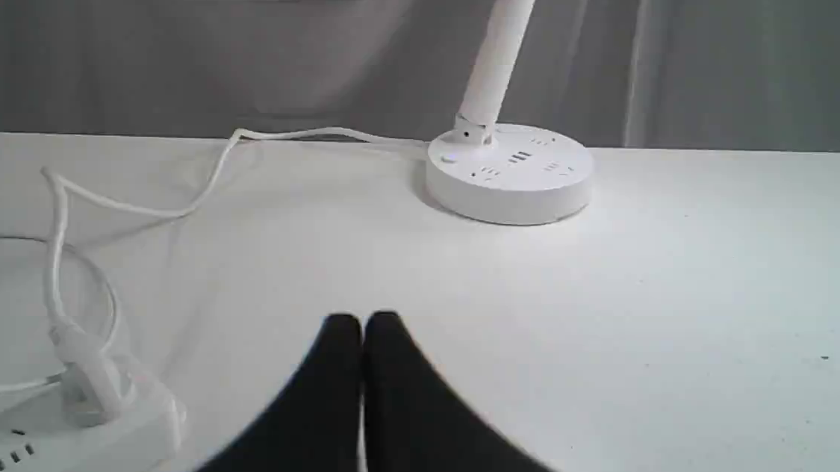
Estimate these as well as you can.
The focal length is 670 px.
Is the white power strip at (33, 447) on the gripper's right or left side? left
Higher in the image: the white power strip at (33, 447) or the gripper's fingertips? the gripper's fingertips
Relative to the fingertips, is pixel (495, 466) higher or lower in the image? lower
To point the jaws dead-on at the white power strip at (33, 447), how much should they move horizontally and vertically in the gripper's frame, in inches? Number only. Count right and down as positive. -5.8, 5.6
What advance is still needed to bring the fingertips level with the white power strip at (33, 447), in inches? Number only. 5.9
